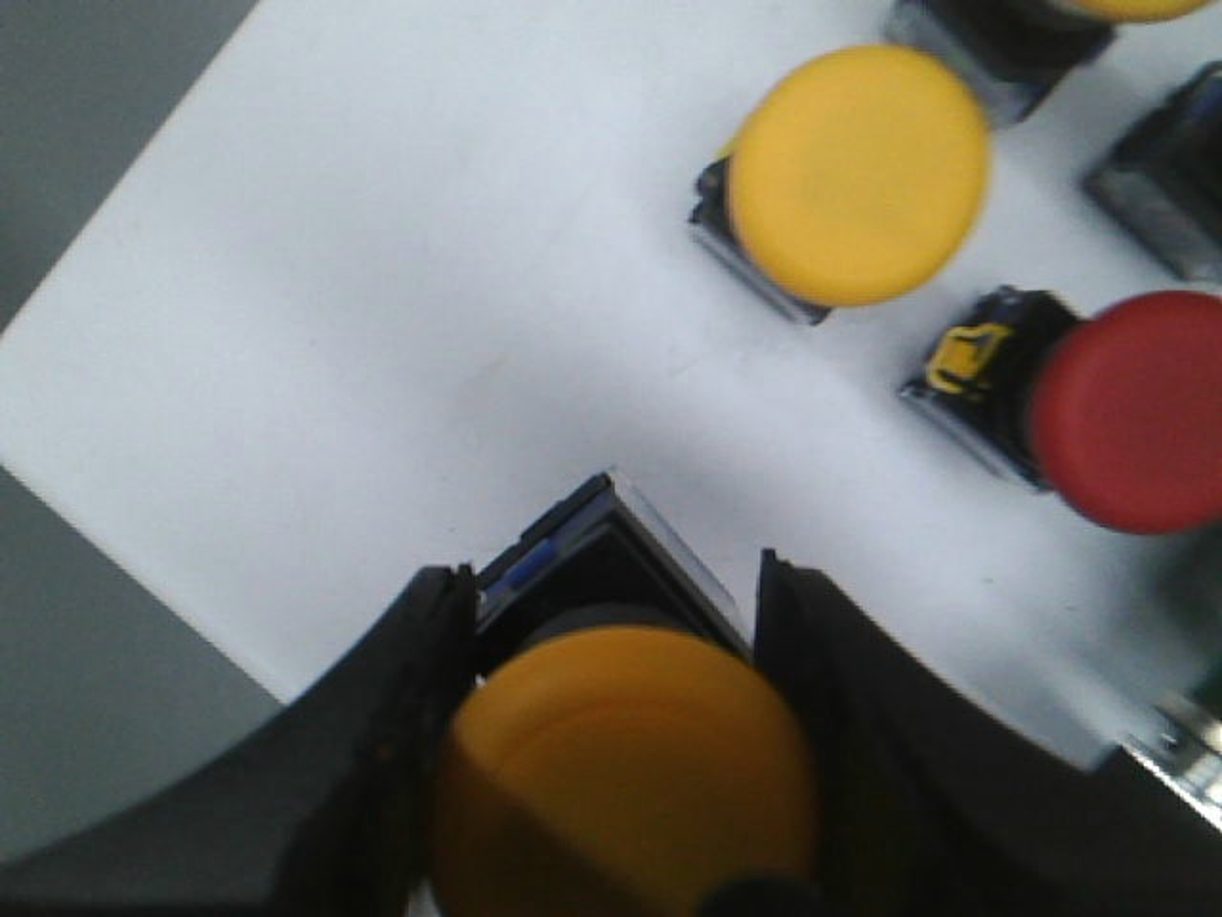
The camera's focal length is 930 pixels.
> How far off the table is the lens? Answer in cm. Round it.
22
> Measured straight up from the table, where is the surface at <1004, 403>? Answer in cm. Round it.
4
